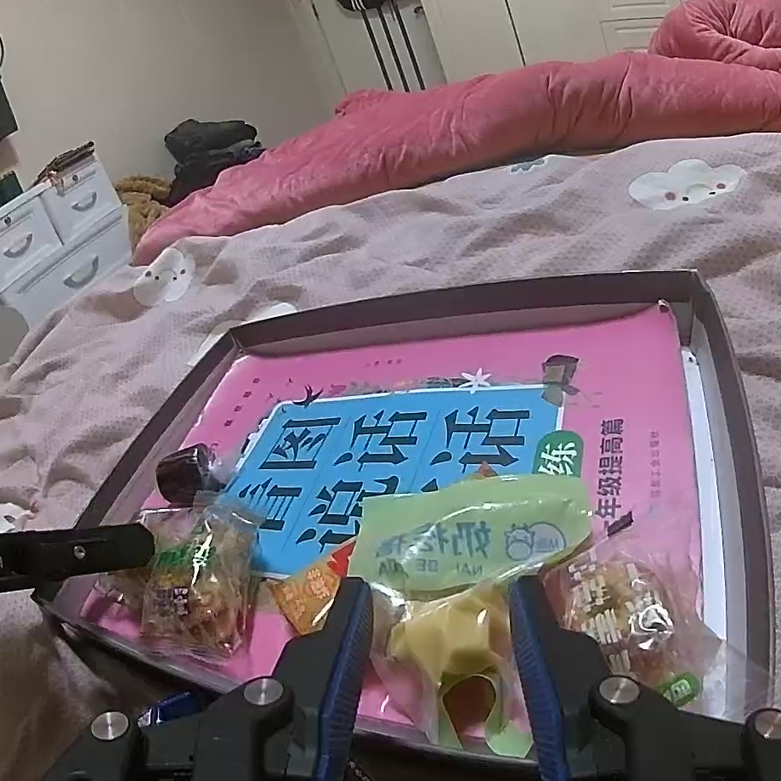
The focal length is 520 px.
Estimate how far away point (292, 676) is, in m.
0.081
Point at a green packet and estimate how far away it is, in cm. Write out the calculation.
Position in the image: (472, 531)
Edge pixels: (352, 553), (589, 512)
Apparent size = √((589 − 352)² + (553 − 512)²) = 241 px
Real size ≈ 7.7 cm
Depth = focal length × real size / apparent size = 520 × 7.7 / 241 = 16.6 cm
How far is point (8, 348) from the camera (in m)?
0.990
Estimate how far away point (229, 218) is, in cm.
62.6
